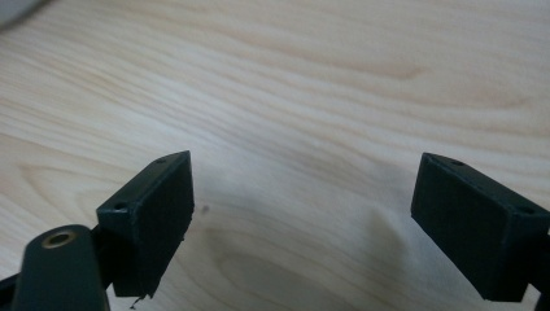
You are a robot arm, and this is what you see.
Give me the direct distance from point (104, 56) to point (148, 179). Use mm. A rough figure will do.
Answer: 126
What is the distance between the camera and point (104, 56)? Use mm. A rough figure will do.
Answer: 161
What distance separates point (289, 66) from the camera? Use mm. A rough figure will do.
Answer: 154
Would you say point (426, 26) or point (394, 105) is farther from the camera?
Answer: point (426, 26)
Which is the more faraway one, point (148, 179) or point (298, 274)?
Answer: point (298, 274)
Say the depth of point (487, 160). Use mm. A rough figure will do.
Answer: 125
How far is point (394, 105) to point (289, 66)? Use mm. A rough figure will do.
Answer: 58
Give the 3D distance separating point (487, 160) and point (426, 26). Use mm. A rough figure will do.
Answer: 91
